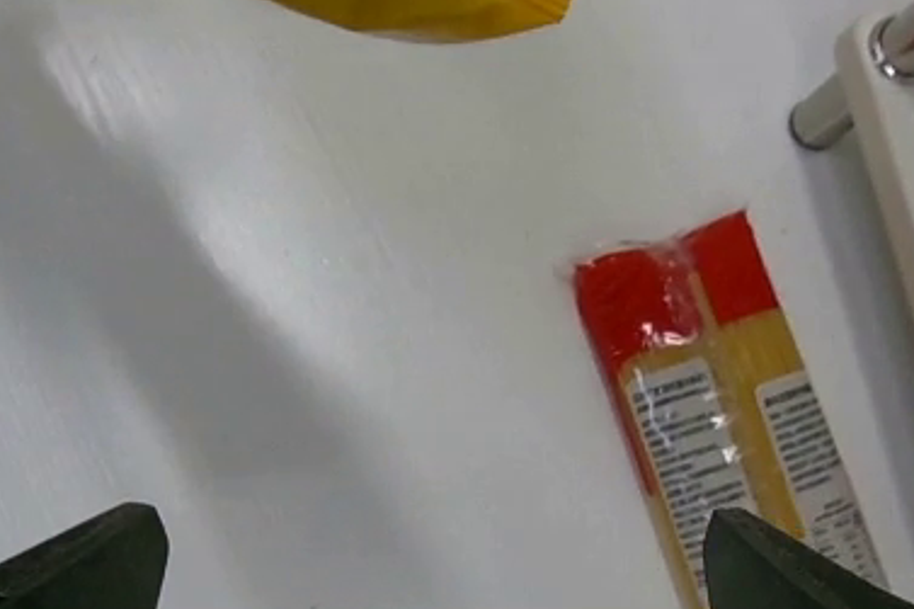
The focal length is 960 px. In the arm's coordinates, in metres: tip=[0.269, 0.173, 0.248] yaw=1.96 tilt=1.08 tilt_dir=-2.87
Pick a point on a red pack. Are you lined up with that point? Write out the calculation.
Red pack: pixel (726, 437)
Where the gripper would land, going straight down: (330, 568)
Offset right in the picture ≈ 0.158 m
Offset up in the picture ≈ 0.054 m
Picture right, in the arm's axes = (cos(yaw), sin(yaw)) = (cos(1.96), sin(1.96)) = (-0.379, 0.925)
Picture up, in the arm's axes = (-sin(yaw), cos(yaw)) = (-0.925, -0.379)
Move = offset right · picture right + offset up · picture up = 0.158 · (-0.379, 0.925) + 0.054 · (-0.925, -0.379) = (-0.110, 0.126) m
New position = tip + move = (0.269, 0.173) + (-0.110, 0.126) = (0.159, 0.299) m
Distance to move = √((-0.110)² + 0.126²) = 0.167 m
Lined up (within 0.02 m)? 0.167 ≥ 0.02, so no
